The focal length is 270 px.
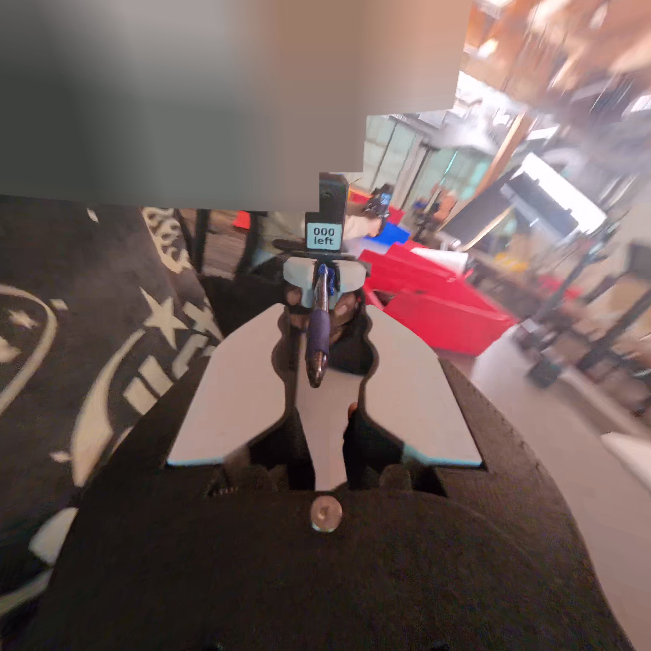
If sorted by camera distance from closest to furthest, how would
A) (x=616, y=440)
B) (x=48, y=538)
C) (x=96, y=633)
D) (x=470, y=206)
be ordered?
(x=96, y=633)
(x=48, y=538)
(x=616, y=440)
(x=470, y=206)

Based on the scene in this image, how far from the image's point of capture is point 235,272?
1.208 meters

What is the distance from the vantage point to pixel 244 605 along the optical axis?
4.0 cm

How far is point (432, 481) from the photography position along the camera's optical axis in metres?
0.061

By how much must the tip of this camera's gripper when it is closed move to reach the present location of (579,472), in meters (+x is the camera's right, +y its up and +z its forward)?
(0.355, -0.214, 0.238)

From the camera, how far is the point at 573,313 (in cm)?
187.7

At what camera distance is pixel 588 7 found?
3.118m

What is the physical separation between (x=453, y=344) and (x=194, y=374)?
1.834 feet

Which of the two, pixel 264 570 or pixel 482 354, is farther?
pixel 482 354

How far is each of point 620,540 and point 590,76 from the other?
5826mm

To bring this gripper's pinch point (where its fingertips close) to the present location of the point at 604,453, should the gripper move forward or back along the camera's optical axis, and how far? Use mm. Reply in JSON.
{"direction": "forward", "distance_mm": 301}

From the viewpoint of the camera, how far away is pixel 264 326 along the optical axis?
0.109m

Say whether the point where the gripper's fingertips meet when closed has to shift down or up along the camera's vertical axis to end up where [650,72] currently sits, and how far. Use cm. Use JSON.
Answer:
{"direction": "up", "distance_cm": 305.1}

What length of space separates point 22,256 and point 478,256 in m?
3.395

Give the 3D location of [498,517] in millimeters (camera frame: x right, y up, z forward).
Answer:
(34, -37, 53)

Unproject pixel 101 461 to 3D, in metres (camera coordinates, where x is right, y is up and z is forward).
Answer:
(-0.130, -0.078, 0.158)

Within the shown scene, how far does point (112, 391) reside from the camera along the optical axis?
7.34 inches

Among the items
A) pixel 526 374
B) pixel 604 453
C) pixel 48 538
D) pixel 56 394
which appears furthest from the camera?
pixel 526 374

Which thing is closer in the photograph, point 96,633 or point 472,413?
point 96,633

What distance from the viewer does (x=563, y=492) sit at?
338 millimetres

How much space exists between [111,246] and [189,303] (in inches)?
3.44

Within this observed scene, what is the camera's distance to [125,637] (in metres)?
0.037

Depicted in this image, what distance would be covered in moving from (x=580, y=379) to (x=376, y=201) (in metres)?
0.827

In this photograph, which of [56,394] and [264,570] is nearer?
[264,570]

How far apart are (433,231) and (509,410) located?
4.670 metres

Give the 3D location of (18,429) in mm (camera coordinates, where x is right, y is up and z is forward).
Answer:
(-154, -52, 137)

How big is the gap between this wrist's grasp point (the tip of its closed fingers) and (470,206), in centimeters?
147.4
